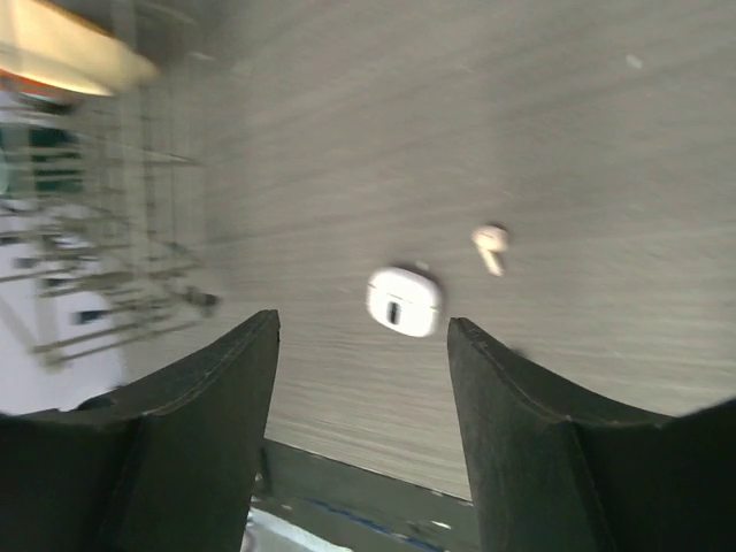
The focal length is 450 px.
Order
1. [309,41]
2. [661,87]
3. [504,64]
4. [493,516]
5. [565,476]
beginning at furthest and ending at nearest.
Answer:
[309,41], [504,64], [661,87], [493,516], [565,476]

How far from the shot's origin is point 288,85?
1.198 feet

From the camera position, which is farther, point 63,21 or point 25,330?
point 25,330

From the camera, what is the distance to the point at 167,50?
17.38 inches

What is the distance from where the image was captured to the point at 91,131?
0.54 meters

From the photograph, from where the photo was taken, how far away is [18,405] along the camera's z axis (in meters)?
0.66

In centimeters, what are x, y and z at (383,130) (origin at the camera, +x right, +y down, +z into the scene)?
(1.0, -10.3, 32.0)

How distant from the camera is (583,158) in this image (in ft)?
0.81

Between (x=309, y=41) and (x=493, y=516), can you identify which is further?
(x=309, y=41)

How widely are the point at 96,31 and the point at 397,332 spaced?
0.29 metres

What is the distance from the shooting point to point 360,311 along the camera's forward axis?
0.37 metres

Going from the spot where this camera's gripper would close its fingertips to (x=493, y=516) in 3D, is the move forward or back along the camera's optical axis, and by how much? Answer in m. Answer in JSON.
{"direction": "back", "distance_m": 0.051}

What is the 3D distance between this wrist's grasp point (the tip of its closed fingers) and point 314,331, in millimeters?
271

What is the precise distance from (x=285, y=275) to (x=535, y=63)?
268 millimetres

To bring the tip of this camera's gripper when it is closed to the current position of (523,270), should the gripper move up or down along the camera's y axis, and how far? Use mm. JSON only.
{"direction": "up", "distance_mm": 21}

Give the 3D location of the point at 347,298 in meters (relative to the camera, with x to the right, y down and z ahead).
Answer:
(-0.018, 0.019, 0.379)

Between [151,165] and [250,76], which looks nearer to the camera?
[250,76]

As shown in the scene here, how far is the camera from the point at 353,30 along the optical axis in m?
0.32

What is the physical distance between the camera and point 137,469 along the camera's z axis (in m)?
0.06

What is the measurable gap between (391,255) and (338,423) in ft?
0.59

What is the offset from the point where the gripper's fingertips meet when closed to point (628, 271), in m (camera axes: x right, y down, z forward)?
(0.145, -0.020, 0.097)

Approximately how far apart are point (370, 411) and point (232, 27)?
1.164 feet

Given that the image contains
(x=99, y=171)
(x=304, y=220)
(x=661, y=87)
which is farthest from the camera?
(x=99, y=171)

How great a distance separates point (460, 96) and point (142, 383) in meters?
0.26

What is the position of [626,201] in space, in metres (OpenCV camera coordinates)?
(0.137, -0.039, 0.239)

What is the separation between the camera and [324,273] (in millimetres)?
388

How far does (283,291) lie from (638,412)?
37.4cm
